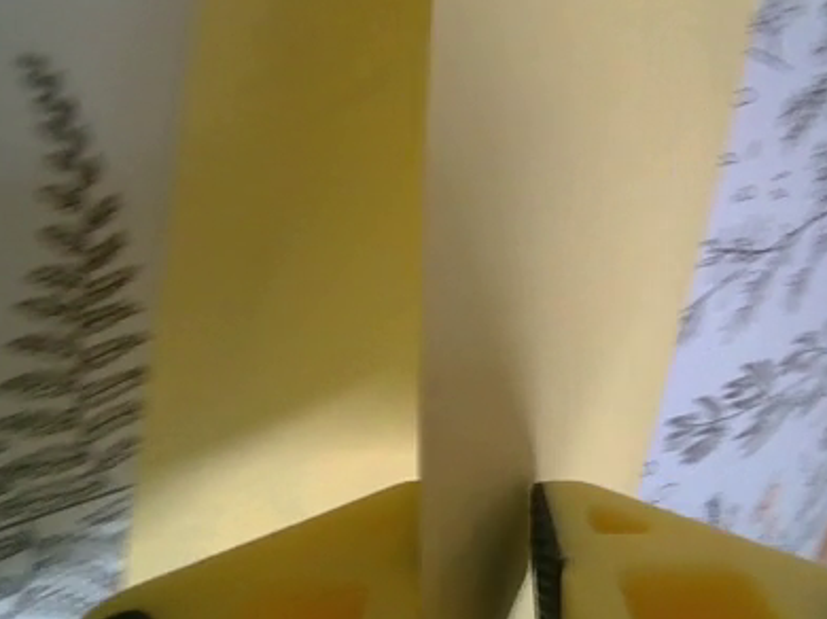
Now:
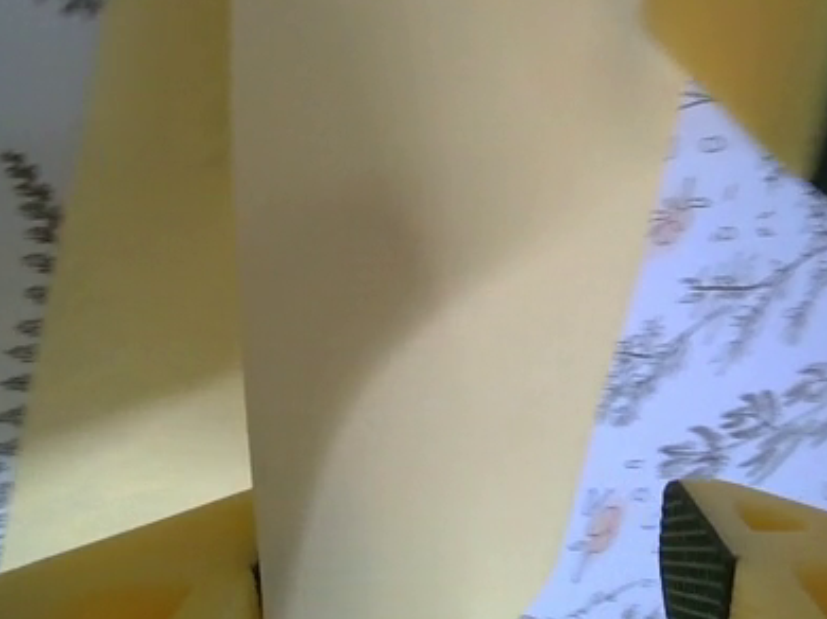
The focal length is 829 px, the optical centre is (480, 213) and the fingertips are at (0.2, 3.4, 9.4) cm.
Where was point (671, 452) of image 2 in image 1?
[679, 423]
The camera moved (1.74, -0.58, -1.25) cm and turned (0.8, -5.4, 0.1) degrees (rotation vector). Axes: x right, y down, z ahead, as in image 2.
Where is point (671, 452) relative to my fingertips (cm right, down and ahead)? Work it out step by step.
Same point in image 1: (679, 423)
Lens distortion: small
Without the rotation = (679, 423) rotated by (-0.8, 5.4, -0.1) degrees = (765, 441)
Parallax in x = 765 - 671 = 94 px
Pixels from centre = 765 - 480 = 285 px
Depth = (focal length * move right - pixels from centre * move ahead) / parallax = (829 * 1.74 - 285 * (-1.25)) / 94 = (1442.46 - (-356.25)) / 94 = 1798.71 / 94 = 19.1 cm
Right of the camera = (x - centre x) * depth / focal length = (671 - 480) * 19.1 / 829 = 4.4 cm
Down from the camera = (y - centre y) * depth / focal length = (452 - 213) * 19.1 / 829 = 5.5 cm
From the fingertips = (right, down, depth) - fingertips = (4.4, 5.5, 19.1) - (0.2, 3.4, 9.4) = (4.2, 2.1, 9.7) cm
Would the fingertips close on that exact spot? no
